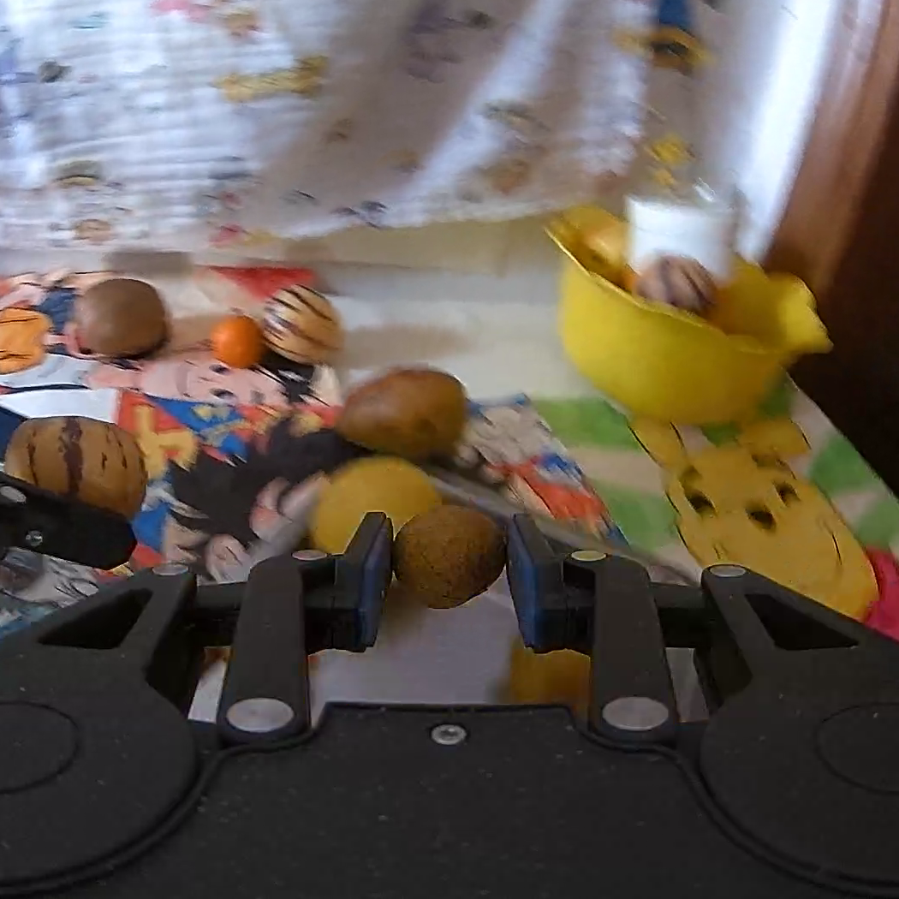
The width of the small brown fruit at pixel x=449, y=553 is 2.5 centimetres.
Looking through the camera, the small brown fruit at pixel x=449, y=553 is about 14.0 centimetres away.
